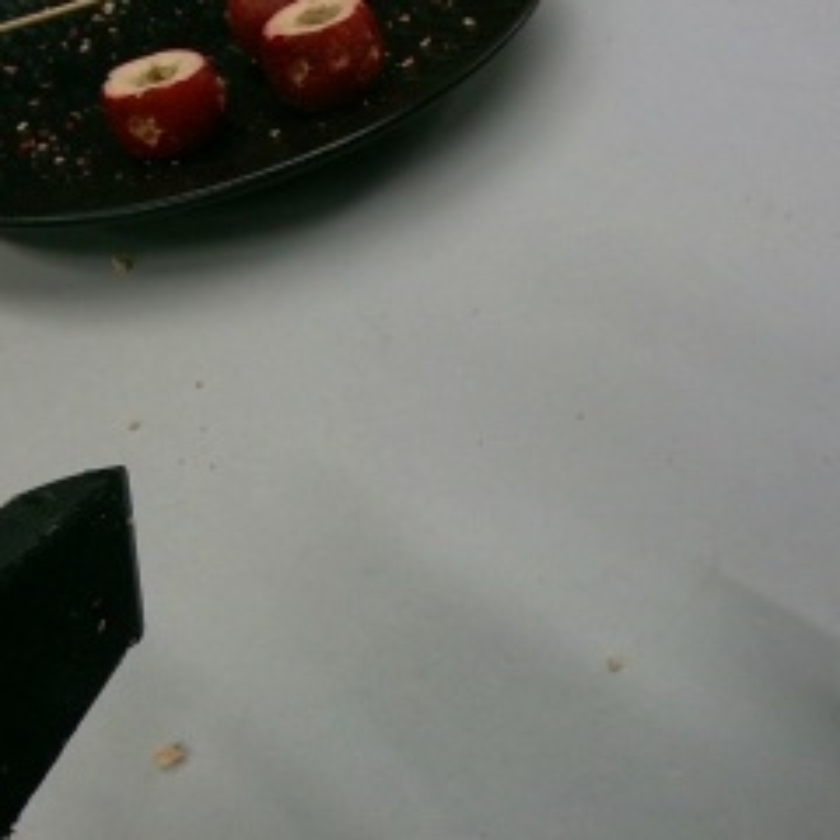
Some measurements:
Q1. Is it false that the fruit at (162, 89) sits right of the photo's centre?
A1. yes

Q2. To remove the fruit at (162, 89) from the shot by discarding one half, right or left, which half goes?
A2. left

